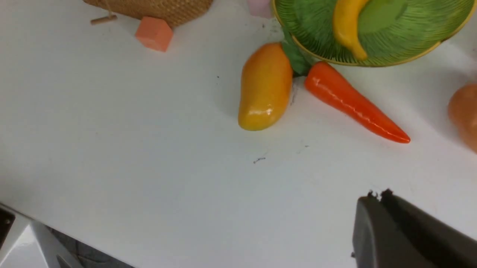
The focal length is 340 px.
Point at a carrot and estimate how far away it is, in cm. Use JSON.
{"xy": [327, 85], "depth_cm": 40.9}
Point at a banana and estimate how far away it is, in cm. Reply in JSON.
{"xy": [345, 26], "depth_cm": 40.4}
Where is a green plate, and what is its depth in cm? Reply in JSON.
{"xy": [404, 26], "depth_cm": 44.0}
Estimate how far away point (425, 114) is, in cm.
40.8
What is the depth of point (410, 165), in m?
0.396
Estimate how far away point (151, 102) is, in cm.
50.1
